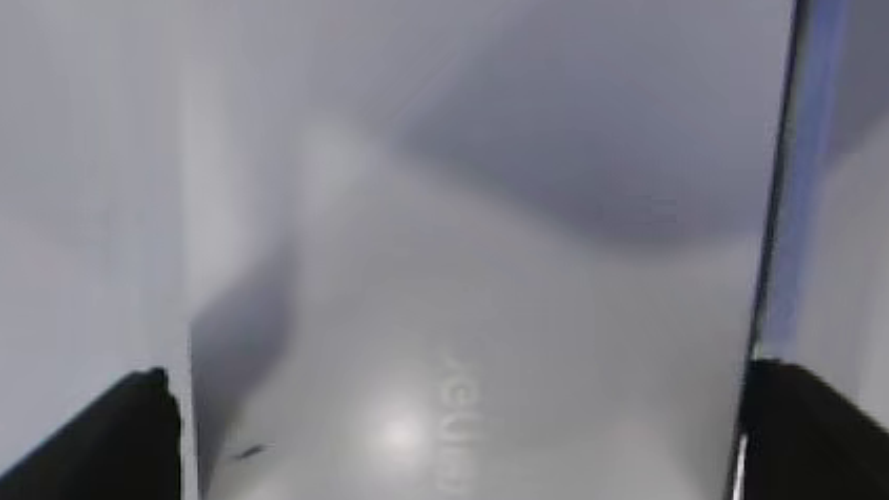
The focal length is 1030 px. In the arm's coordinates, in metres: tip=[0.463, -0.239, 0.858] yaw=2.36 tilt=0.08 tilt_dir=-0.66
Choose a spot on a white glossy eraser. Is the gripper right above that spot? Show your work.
White glossy eraser: pixel (482, 236)
Going straight down, the gripper lands at: (455, 432)
Error right in the image ≈ 0.003 m
Error up in the image ≈ 0.025 m
Image right, in the arm's axes = (cos(yaw), sin(yaw)) = (cos(2.36), sin(2.36)) = (-0.710, 0.704)
Image up, in the arm's axes = (-sin(yaw), cos(yaw)) = (-0.704, -0.710)
Move = error right × image right + error up × image up = 0.003 × (-0.710, 0.704) + 0.025 × (-0.704, -0.710) = (-0.020, -0.016) m
Goal = tip + move = (0.463, -0.239) + (-0.020, -0.016) = (0.443, -0.255) m
Length of the move = √((-0.020)² + (-0.016)²) = 0.026 m
Lined up (within 0.02 m)? 0.026 ≥ 0.02, so no
